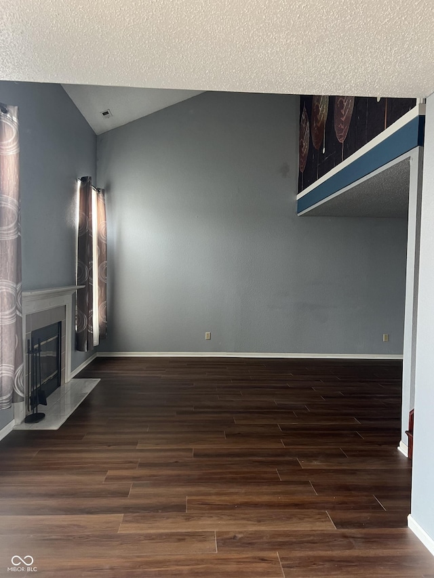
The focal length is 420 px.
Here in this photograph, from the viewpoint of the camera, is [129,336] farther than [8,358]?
Yes

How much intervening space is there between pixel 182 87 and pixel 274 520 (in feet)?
7.27

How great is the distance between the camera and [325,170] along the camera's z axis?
4938 mm

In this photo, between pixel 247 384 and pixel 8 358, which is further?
pixel 247 384

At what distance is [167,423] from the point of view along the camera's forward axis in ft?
11.8

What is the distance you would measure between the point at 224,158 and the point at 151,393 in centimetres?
365

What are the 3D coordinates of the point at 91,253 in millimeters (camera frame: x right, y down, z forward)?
(-1556, -439, 5258)

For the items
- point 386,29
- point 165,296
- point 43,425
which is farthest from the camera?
point 165,296

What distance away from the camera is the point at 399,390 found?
4754mm

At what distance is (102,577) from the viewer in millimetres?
1771

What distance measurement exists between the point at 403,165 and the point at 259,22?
7.42 feet

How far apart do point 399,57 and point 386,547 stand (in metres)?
2.19

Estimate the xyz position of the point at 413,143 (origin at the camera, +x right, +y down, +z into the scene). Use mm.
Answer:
(1290, -955, 2768)

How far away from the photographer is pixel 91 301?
5297mm

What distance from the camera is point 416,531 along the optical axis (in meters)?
2.12

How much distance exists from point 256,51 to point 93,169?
4838 mm

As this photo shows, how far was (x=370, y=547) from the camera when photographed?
2.01m

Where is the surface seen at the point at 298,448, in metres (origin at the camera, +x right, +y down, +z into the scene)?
(0.60, 1.18, 3.11)

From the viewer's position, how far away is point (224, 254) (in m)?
6.33

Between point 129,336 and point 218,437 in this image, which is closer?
point 218,437

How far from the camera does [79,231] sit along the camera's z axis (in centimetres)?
511

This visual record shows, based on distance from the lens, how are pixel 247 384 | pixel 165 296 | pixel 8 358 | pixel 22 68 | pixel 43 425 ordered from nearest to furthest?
1. pixel 22 68
2. pixel 8 358
3. pixel 43 425
4. pixel 247 384
5. pixel 165 296

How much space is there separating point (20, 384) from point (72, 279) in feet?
7.23
